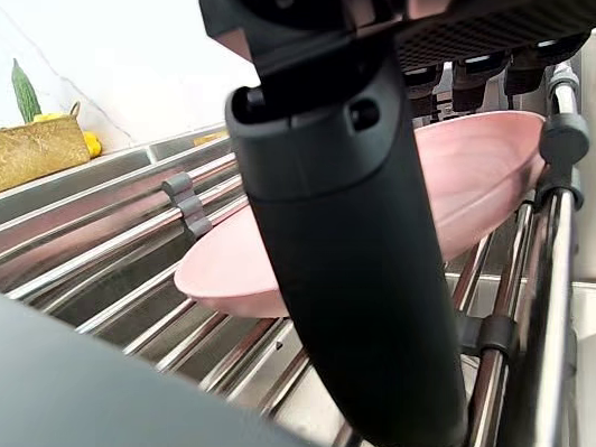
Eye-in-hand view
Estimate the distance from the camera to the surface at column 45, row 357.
6.4 cm.
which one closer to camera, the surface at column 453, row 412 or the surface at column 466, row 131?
The surface at column 453, row 412.
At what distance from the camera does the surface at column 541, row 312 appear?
9.3 cm.
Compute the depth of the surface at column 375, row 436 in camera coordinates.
6.7 cm.
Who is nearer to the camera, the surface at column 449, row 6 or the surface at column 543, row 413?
The surface at column 449, row 6.
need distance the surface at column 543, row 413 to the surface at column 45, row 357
9.8 cm.
